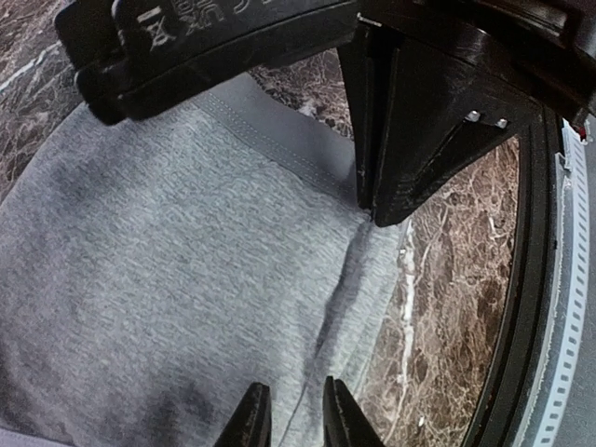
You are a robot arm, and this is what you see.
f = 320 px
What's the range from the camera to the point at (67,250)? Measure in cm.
Around 10.7 cm.
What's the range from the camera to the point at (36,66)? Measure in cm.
Around 13.5 cm.
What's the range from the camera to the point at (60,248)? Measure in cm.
Around 10.6 cm.
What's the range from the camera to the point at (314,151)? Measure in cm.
Around 15.5 cm.
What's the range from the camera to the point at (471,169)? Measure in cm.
Around 19.1 cm.
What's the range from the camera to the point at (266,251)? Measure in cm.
Around 13.7 cm.
